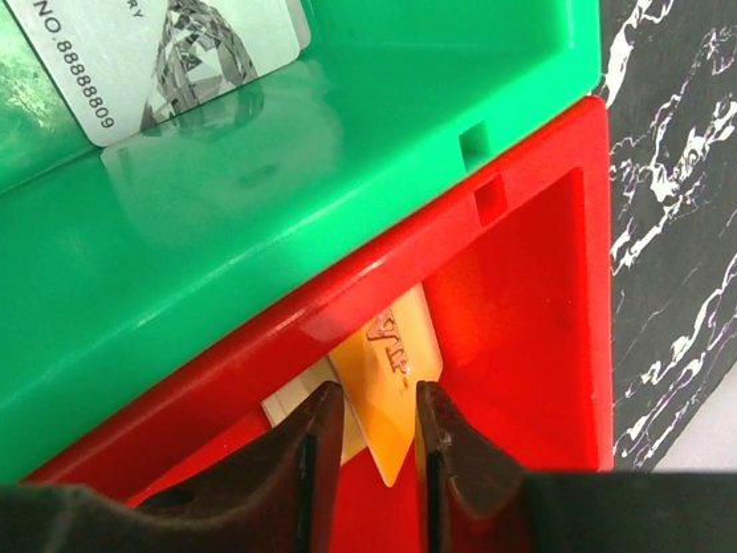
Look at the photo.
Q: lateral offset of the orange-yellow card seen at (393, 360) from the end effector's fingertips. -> 4mm to the right
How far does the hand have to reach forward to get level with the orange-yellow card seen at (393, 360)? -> About 19mm
